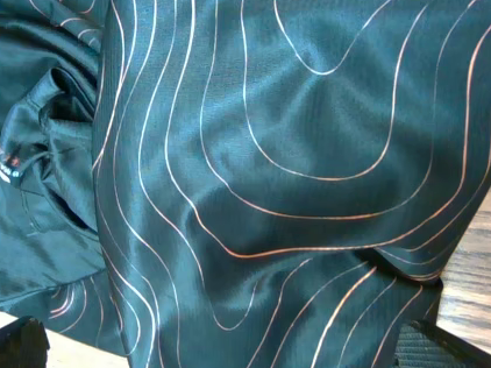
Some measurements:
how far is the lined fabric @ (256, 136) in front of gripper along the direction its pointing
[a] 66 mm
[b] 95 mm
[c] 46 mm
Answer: a
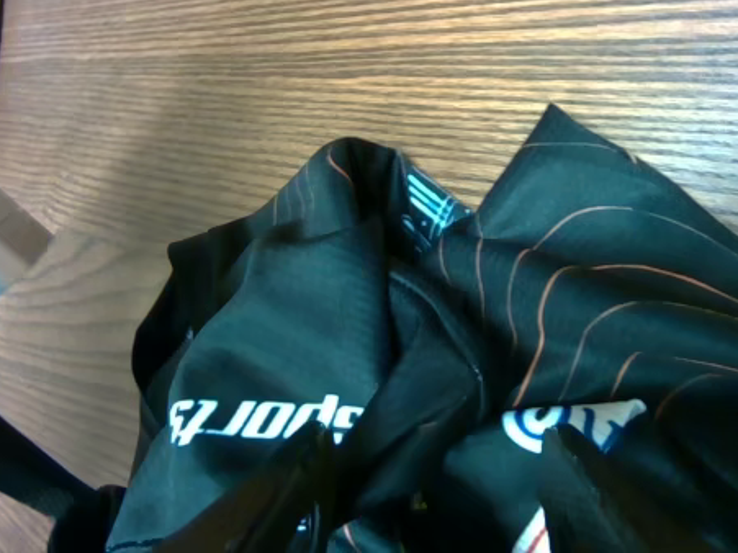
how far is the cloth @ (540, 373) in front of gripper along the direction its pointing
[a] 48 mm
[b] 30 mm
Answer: b
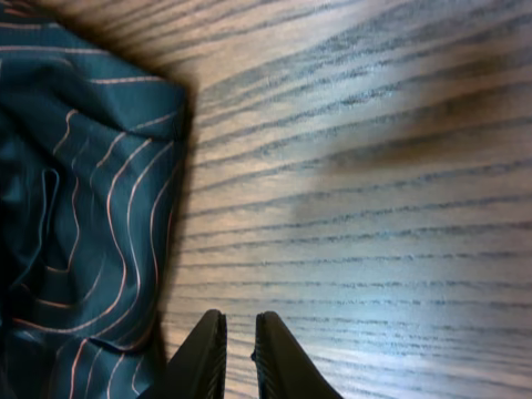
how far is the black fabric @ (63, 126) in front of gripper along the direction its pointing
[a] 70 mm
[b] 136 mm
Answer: a
